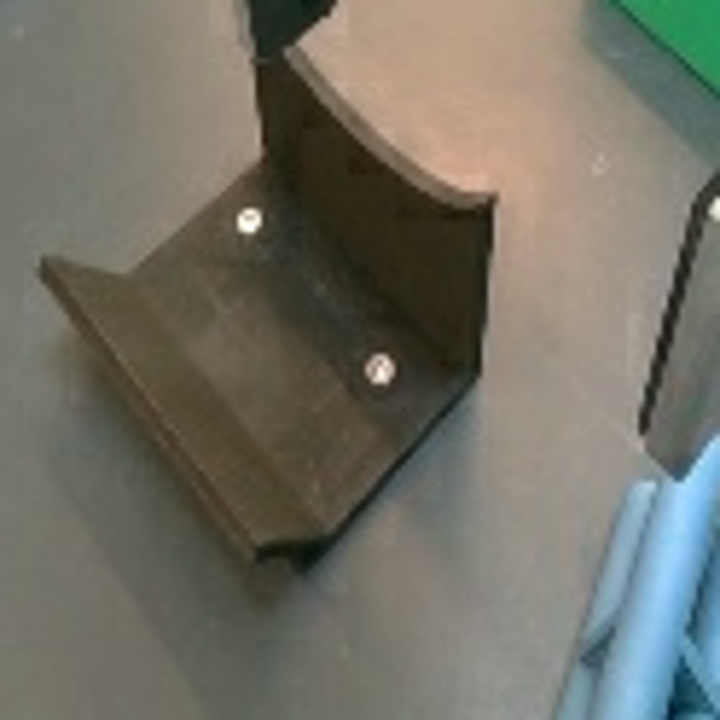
<question>Is the fixture @ 281,345 at less than 0.48m from the camera?</question>
<answer>Yes</answer>
<question>Let me know the depth of the spot at pixel 595,345. Roughly is fine.</question>
<answer>0.35m</answer>
<question>Tell me how far into the scene the spot at pixel 55,589 sits, measured from the camera. Roughly is fine.</question>
<answer>0.31m</answer>
<question>Answer this for the image: the spot at pixel 403,31 closer to the camera than the spot at pixel 664,484?</question>
<answer>No</answer>
